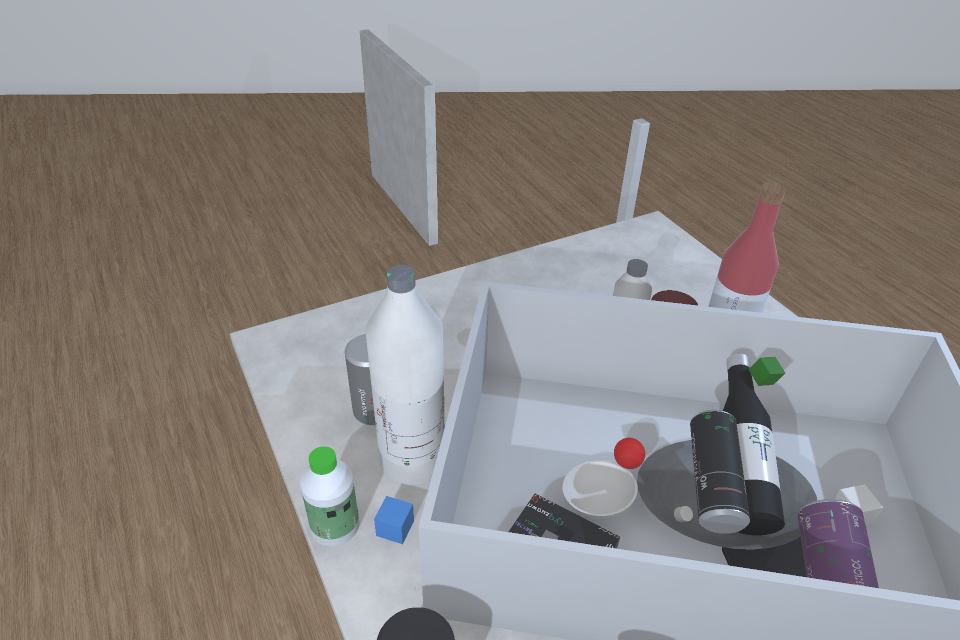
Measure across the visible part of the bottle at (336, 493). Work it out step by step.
True size ≈ 5.6 cm
Opposite edges: (304, 501), (354, 490)
Size in the image = sqrt((354 - 304)^2 + (501 - 490)^2) = 51 px
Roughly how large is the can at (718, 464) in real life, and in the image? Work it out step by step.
True size ≈ 13.8 cm
Opposite edges: (714, 410), (725, 533)
Size in the image = sqrt((725 - 714)^2 + (533 - 410)^2) = 123 px
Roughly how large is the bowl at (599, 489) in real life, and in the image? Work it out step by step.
True size ≈ 9.3 cm
Opposite edges: (563, 489), (637, 489)
Size in the image = 637 - 563 = 74 px
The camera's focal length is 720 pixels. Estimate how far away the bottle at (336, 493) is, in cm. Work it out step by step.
Depth = focal length * true size / size in the image = 720 * 5.6 / 51 = 79.1 cm
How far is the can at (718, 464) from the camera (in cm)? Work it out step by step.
Depth = focal length * true size / size in the image = 720 * 13.8 / 123 = 80.8 cm
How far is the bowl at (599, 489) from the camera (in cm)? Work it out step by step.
Depth = focal length * true size / size in the image = 720 * 9.3 / 74 = 90.5 cm
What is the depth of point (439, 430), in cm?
89.7
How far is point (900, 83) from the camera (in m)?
3.749
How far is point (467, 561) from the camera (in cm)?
71.3
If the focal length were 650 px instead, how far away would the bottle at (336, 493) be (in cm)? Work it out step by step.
Depth = focal length * true size / size in the image = 650 * 5.6 / 51 = 71.4 cm
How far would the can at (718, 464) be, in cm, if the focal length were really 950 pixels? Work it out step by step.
Depth = focal length * true size / size in the image = 950 * 13.8 / 123 = 106.6 cm
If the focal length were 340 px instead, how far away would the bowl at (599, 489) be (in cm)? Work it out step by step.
Depth = focal length * true size / size in the image = 340 * 9.3 / 74 = 42.7 cm
